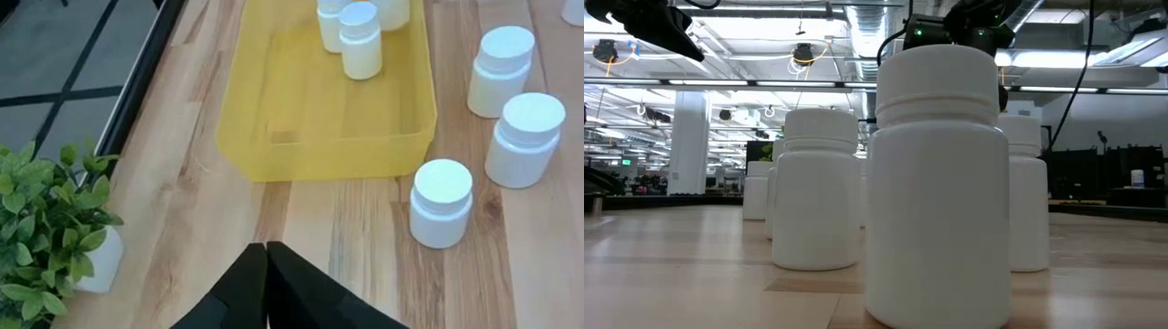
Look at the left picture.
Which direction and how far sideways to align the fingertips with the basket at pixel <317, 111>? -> Right: 7.9 centimetres.
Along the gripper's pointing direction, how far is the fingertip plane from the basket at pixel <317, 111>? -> 33.9 centimetres.
